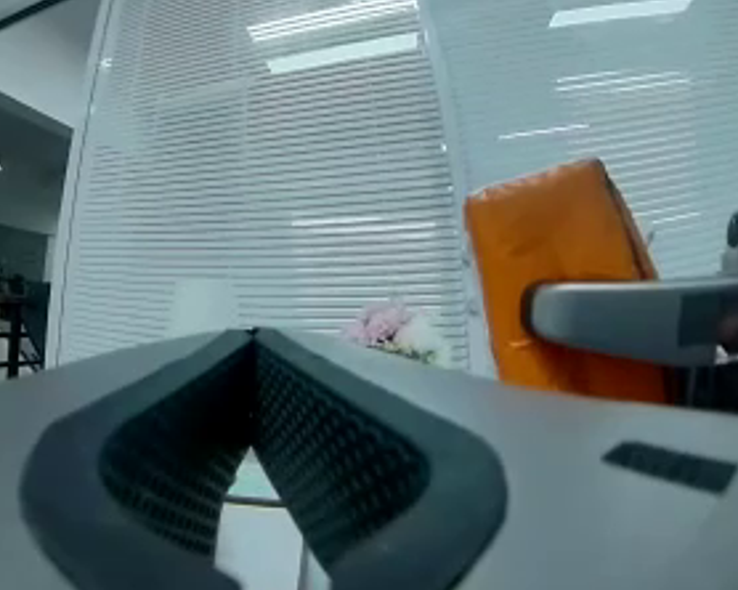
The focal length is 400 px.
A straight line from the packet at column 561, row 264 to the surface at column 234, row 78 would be 1083 mm long.
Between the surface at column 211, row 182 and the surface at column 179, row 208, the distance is 117 mm.
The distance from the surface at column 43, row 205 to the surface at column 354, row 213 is 3836 mm.
